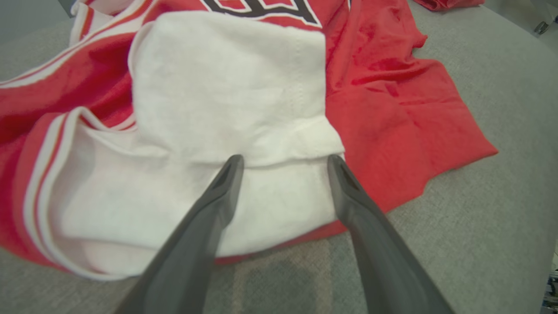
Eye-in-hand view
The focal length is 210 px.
| camera distance the surface at <121, 291> minus the surface at <195, 261> | 2.2 centimeters |
| camera distance the surface at <413, 228> minus the surface at <108, 287> | 3.3 centimeters |
| straight-line distance the surface at <108, 287> to the surface at <480, 25> | 42.2 centimeters |
| depth of the surface at <305, 289> | 9.5 centimeters |
| depth to the surface at <480, 25> | 25.0 centimeters |
| depth at the surface at <502, 267> | 11.6 centimeters |
